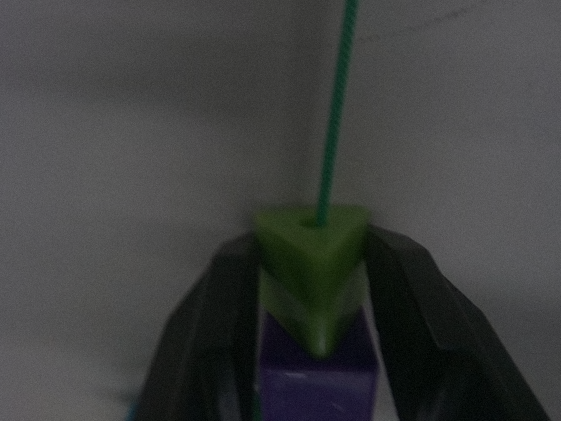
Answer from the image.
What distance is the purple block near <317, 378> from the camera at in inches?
3
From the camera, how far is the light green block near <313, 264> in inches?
3
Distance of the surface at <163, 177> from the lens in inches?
4
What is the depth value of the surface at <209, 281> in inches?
3
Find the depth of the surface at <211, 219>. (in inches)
4
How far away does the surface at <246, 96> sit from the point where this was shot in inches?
4
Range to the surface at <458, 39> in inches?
3
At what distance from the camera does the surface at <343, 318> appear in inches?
4
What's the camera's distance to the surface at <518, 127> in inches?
3
